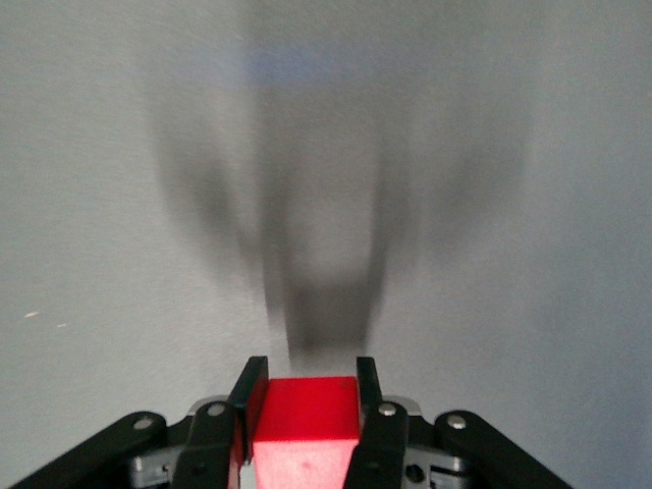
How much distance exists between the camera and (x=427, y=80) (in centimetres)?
14.3

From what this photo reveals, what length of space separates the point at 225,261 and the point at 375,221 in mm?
64

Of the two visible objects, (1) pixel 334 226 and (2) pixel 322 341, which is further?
(2) pixel 322 341

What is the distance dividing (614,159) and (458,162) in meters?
0.07

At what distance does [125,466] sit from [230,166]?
0.10 m

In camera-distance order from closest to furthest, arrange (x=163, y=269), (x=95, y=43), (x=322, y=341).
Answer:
(x=95, y=43), (x=163, y=269), (x=322, y=341)

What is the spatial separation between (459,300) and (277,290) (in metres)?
0.08

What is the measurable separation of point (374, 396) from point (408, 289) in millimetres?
62

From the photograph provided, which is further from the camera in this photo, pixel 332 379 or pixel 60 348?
pixel 60 348

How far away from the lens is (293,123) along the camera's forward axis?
0.14m

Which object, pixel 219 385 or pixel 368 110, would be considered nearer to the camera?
pixel 368 110

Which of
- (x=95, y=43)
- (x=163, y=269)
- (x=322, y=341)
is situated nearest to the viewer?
(x=95, y=43)

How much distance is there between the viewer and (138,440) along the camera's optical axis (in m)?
0.10

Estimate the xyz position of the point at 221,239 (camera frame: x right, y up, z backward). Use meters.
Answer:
(-0.043, 0.002, -0.160)

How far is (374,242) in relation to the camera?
0.17 m

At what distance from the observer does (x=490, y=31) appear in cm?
13.9

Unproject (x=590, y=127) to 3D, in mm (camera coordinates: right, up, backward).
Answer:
(105, 47, -156)

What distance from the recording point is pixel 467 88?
14.6 centimetres

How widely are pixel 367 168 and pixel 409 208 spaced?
2.5cm

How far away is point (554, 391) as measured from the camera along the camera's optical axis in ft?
0.69

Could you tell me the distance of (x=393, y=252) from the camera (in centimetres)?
16.9

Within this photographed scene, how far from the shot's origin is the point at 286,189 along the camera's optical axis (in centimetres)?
15.5

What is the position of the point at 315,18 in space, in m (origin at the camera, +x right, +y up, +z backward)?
(-0.005, 0.077, -0.132)
